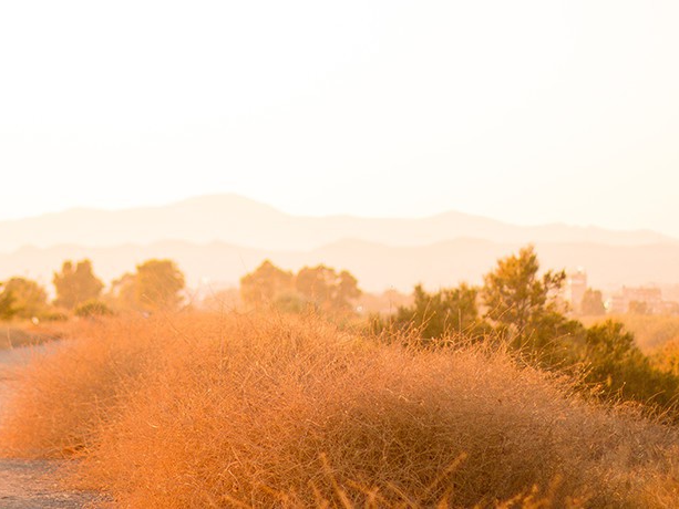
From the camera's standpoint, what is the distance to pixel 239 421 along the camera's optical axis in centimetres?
649

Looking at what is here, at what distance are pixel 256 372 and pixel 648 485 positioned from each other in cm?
292

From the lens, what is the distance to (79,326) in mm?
13214

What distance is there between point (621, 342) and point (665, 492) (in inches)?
339

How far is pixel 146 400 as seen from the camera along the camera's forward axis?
28.3 feet

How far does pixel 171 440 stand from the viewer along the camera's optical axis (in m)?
7.03

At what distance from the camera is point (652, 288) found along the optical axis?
52.0 metres

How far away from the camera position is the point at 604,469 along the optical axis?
25.0 ft

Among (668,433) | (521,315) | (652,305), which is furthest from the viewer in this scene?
(652,305)

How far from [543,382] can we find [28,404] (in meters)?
5.91

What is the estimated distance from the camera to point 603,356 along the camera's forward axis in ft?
49.5

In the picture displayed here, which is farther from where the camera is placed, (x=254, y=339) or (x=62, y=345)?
(x=62, y=345)

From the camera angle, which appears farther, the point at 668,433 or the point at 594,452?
the point at 668,433

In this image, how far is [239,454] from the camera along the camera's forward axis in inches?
254

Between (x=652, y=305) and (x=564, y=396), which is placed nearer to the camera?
(x=564, y=396)

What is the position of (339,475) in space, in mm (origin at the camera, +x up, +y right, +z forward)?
(-1196, -4, 6177)

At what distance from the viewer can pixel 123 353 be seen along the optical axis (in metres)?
11.3

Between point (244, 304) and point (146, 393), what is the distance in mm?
1567

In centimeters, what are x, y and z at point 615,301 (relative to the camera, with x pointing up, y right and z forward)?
(-238, 1386, 5899)

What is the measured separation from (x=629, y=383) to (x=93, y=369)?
22.2 ft

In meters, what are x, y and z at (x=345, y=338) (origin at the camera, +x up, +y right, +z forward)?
(-0.61, 0.03, 8.29)

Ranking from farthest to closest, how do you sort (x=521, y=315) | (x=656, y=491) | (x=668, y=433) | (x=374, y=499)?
(x=521, y=315) > (x=668, y=433) > (x=656, y=491) > (x=374, y=499)

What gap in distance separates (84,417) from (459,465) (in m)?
5.49
